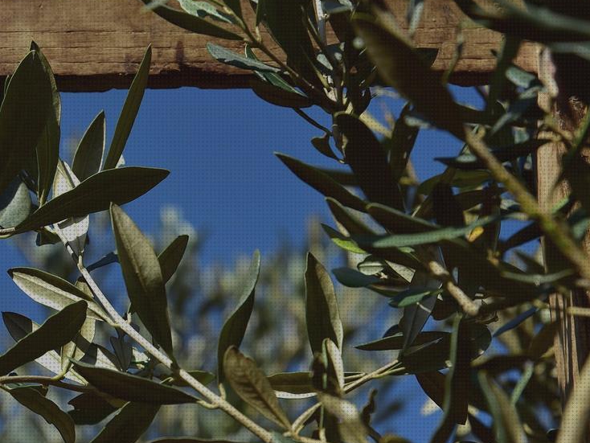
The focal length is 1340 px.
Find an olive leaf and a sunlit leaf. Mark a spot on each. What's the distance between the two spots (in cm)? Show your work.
Olive leaf: at (18, 127), depth ~ 56.3 cm
Sunlit leaf: at (96, 195), depth ~ 57.3 cm
Offset across the image ~ 4.2 cm
Depth offset = 57.3 - 56.3 = 1.0 cm
Straight-line distance = sqrt(offset across the image**2 + depth offset**2) = sqrt(4.2**2 + 1.0**2) = 4.3 cm
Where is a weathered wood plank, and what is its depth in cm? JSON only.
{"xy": [126, 34], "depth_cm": 69.5}
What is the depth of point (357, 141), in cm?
49.6
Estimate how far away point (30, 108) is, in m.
0.559
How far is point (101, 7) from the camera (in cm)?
69.9
